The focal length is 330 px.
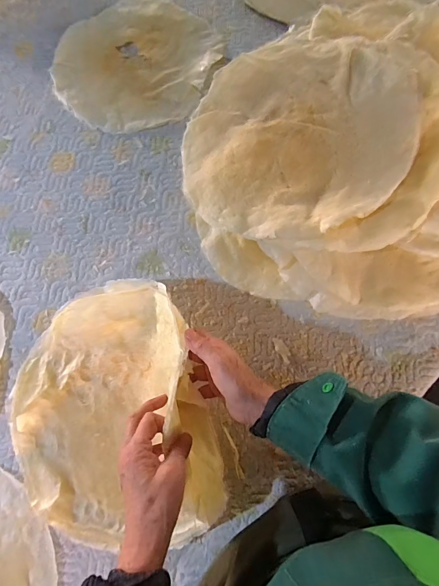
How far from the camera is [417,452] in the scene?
27.7 centimetres

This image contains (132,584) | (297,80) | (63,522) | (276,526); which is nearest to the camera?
(132,584)

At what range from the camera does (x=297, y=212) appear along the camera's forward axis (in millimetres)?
479

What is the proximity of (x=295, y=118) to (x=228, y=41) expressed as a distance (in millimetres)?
376

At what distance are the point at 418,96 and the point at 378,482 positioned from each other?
0.506 m

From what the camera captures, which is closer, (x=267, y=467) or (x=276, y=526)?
(x=276, y=526)

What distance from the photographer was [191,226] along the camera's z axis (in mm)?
595

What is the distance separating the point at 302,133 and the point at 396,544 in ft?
1.632

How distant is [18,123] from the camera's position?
677 millimetres

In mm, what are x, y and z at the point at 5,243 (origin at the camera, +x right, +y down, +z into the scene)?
(-390, -90, 597)

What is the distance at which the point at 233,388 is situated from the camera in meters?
0.343

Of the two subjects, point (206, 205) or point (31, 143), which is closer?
point (206, 205)

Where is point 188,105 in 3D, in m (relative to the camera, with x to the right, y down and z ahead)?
(-0.063, -0.382, 0.666)

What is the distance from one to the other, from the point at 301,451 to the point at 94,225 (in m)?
0.500

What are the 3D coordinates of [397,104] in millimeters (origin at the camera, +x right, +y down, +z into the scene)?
(259, -274, 476)

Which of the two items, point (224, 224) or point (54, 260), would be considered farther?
point (54, 260)

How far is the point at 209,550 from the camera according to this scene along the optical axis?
1.511 feet

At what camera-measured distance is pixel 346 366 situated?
52.4 cm

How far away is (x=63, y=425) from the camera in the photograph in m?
0.499

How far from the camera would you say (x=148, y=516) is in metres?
0.297

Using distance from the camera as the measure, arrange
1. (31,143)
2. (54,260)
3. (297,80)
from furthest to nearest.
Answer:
(31,143)
(54,260)
(297,80)

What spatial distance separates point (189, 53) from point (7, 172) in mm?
465

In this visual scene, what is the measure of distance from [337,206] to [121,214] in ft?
1.236
